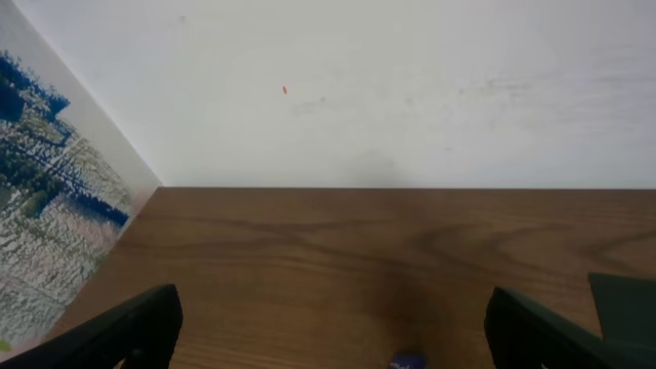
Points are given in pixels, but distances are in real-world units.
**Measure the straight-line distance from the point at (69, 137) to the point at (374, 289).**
54.5 cm

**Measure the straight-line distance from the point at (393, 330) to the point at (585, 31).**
39.2 cm

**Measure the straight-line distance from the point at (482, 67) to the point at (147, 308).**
43.4 cm

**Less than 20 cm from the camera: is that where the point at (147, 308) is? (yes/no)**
yes

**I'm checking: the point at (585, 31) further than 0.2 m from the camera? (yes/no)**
yes

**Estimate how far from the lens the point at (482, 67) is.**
40.4 cm

